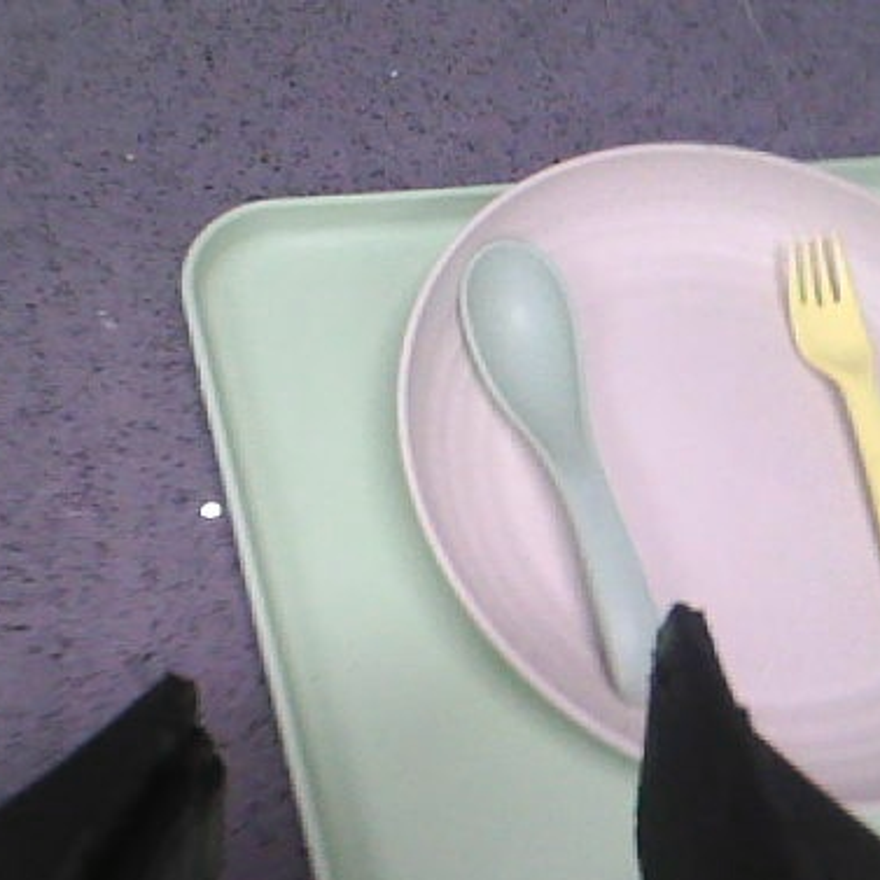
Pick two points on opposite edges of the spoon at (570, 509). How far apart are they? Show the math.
Actual span ~ 14.4 cm
Endpoints: (495, 244), (625, 698)
Span in pixels = sqrt((625 - 495)**2 + (698 - 244)**2) = 472 px
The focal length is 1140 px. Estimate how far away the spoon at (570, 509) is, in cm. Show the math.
Depth = focal length * actual span / span in pixels = 1140 * 14.4 / 472 = 34.8 cm
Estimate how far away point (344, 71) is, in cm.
41.3
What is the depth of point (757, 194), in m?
0.394
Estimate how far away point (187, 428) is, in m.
0.338
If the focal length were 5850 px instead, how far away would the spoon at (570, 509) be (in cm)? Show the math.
Depth = focal length * actual span / span in pixels = 5850 * 14.4 / 472 = 178.5 cm
